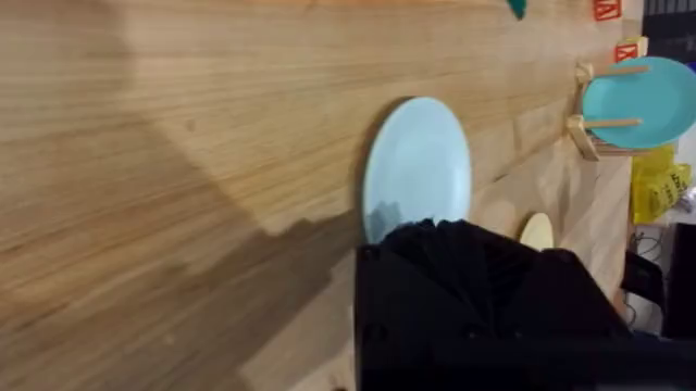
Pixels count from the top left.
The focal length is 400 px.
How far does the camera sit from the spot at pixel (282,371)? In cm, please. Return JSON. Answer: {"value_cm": 17.9}
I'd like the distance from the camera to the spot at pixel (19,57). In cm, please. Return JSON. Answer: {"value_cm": 10.4}
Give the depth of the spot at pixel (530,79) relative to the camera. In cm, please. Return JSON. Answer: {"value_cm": 37.7}
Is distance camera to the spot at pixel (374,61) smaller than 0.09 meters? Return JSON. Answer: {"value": false}
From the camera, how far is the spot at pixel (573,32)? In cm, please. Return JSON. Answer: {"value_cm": 46.8}
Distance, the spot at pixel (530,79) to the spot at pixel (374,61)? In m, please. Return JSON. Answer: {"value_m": 0.236}
